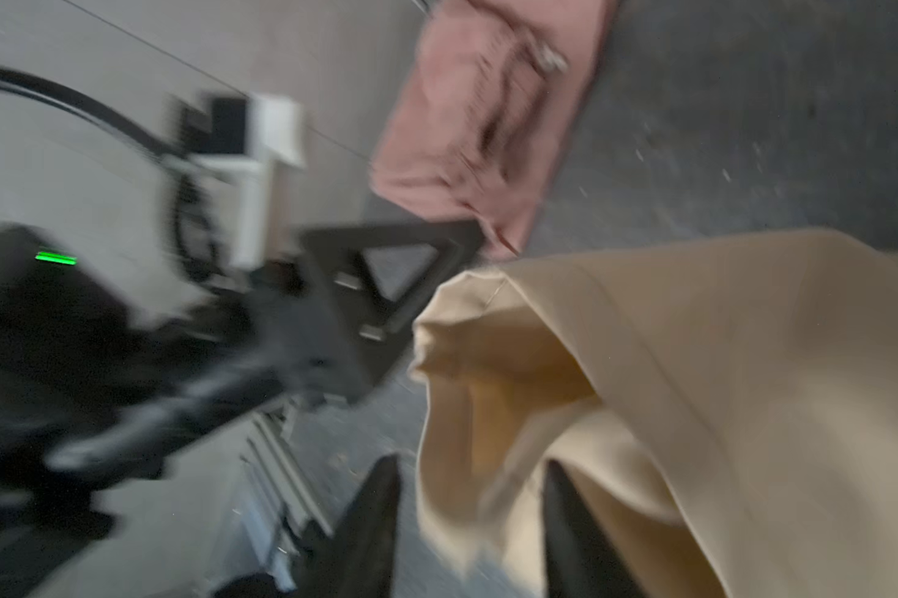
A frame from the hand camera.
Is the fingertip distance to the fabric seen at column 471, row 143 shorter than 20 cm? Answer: No.
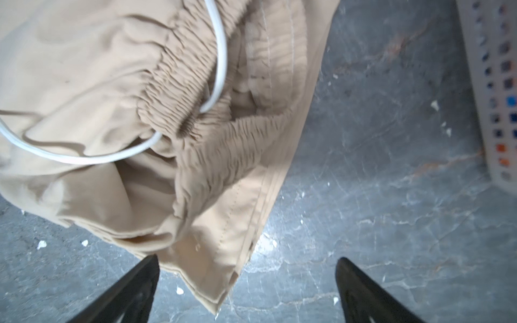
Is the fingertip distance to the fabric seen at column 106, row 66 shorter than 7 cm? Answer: No.
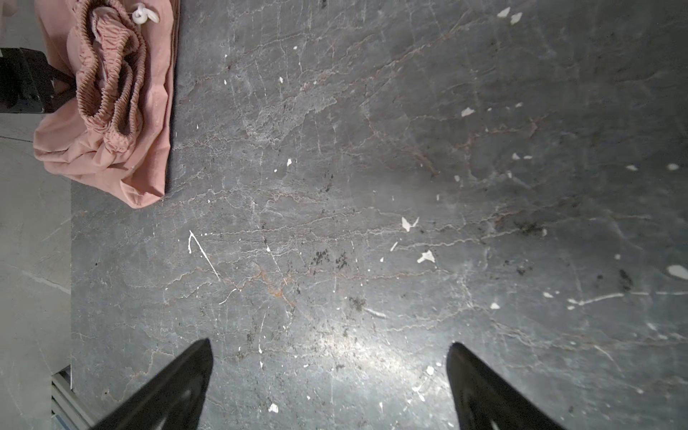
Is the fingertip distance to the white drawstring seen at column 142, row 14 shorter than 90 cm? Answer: Yes.
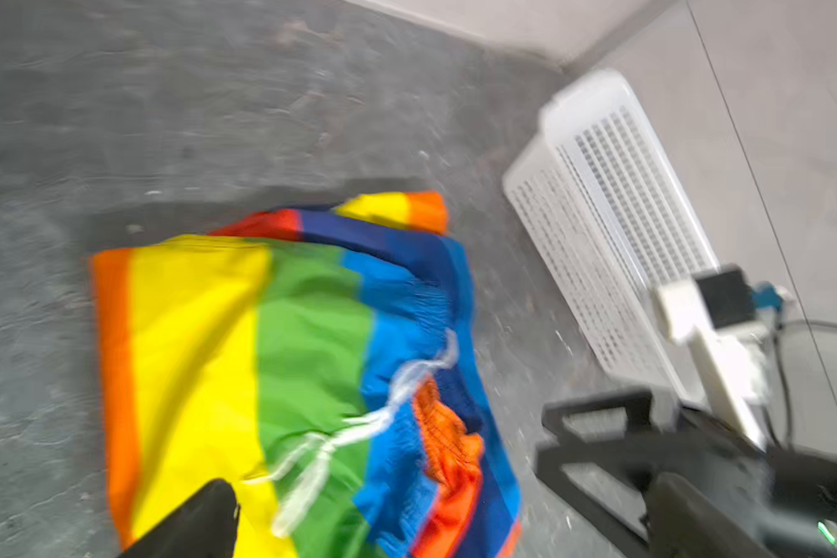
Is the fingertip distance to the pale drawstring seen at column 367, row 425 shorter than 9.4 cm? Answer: No.
